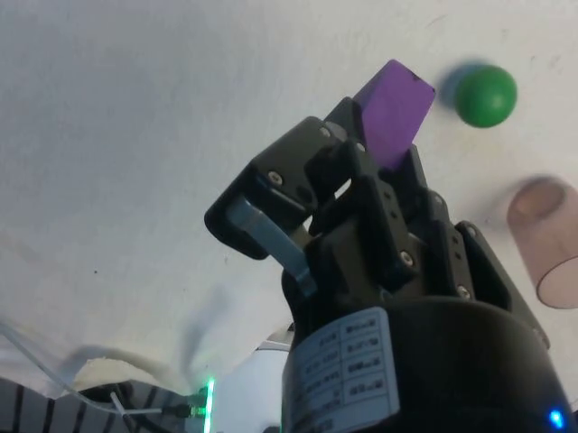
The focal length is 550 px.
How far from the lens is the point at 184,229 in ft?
1.675

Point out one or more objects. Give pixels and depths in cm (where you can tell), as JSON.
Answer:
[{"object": "cup", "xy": [545, 240], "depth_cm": 43.6}, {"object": "ball", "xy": [485, 96], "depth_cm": 38.2}, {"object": "block", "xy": [396, 110]}]

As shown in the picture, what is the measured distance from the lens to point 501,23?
385 mm

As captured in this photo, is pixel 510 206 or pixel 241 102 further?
pixel 510 206

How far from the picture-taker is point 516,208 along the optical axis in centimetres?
48.8

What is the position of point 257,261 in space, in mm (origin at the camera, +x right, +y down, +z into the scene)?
(-33, 35, 543)

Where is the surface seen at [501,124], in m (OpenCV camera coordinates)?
(0.169, -0.082, 0.442)

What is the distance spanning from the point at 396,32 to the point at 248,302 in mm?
312

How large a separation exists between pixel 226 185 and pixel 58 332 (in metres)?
0.286

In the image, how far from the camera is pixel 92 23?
37.8 centimetres

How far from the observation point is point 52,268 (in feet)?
1.775

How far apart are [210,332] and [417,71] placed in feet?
1.156

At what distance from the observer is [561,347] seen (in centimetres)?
66.1

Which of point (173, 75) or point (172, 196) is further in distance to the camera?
point (172, 196)

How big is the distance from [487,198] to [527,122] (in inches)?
3.18

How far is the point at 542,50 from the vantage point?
39.9 cm

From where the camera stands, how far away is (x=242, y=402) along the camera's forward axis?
1.945 ft

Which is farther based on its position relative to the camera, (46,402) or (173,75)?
(46,402)
